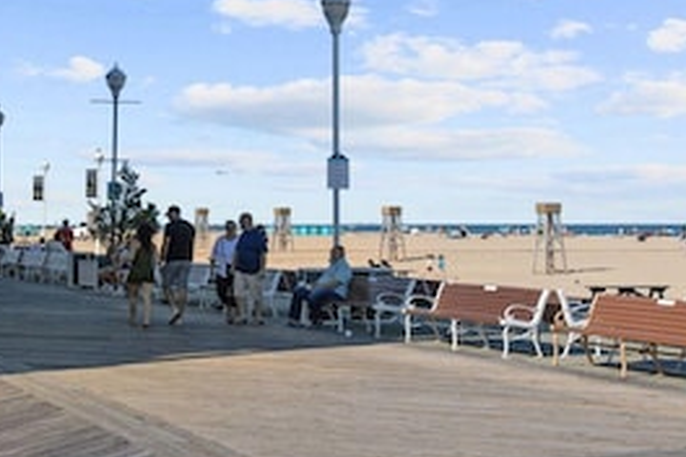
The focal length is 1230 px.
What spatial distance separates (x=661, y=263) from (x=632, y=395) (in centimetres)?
4431

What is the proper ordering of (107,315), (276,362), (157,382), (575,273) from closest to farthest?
(157,382)
(276,362)
(107,315)
(575,273)

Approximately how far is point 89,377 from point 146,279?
557 cm

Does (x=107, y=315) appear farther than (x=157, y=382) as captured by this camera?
Yes

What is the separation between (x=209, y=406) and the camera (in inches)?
376

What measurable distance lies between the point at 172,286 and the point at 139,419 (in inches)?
396

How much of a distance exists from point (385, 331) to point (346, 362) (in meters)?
4.41

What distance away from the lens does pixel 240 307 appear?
18.9 metres

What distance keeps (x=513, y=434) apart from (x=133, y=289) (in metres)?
9.62

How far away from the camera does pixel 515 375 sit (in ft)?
40.3

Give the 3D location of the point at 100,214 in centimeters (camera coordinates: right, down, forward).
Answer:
(-706, -42, 3510)

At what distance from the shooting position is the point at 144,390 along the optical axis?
1034 centimetres

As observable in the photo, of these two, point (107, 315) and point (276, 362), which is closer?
point (276, 362)

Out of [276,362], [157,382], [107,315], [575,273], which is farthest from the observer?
[575,273]

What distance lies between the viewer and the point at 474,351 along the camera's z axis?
14.6m

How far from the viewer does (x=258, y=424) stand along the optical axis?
28.8 feet

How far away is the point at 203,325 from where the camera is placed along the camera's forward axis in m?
18.2

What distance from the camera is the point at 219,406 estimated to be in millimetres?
9597

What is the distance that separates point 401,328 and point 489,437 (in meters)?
9.38

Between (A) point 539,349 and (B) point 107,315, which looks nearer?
(A) point 539,349

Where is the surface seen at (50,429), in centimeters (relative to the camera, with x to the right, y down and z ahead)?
(-201, 139, 823)

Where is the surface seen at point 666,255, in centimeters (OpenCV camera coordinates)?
(1632, 142, 6507)

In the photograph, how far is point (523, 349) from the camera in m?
15.2
